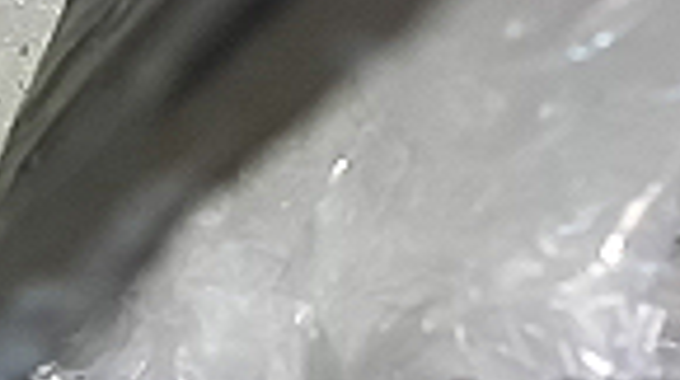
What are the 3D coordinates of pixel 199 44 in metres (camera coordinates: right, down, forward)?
(-0.039, -0.041, 0.118)

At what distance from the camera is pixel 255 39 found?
4.65 inches

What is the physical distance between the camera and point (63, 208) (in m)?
0.132

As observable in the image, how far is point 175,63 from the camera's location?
0.381 feet

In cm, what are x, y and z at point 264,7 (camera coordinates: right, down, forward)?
(-2.1, -5.0, 11.7)

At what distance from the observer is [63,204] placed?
0.131m

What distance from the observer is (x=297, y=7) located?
0.112 meters

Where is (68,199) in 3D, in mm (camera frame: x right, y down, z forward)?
(-85, 3, 129)

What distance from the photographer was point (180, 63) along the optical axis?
11.8cm

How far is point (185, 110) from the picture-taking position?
0.117m

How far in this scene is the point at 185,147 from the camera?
0.120 metres

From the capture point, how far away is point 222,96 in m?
0.123
